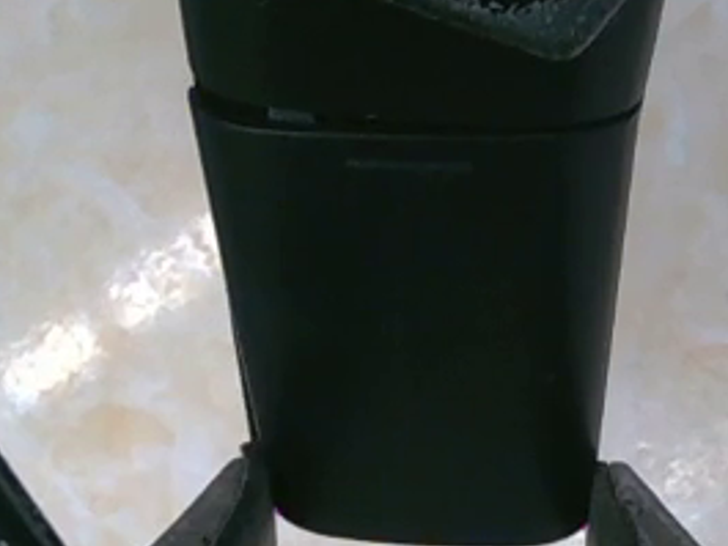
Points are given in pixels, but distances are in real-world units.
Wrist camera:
Please give distance of the point at column 685, row 489 from the point at column 383, row 349.
Roughly 194 millimeters.

At what distance from the camera does the point at column 50, row 187 appear?
Roughly 298 millimeters.

Judging by depth only, is the point at column 383, row 349 nearer to the viewer than the point at column 64, row 245? True or false?
True.

Estimate, in the real 3D scene, the distance from the point at column 512, row 314 to the point at column 465, row 12.
Roughly 42 millimeters.

So how far away from us is the point at column 685, row 489 in this picture?
Roughly 291 millimeters.

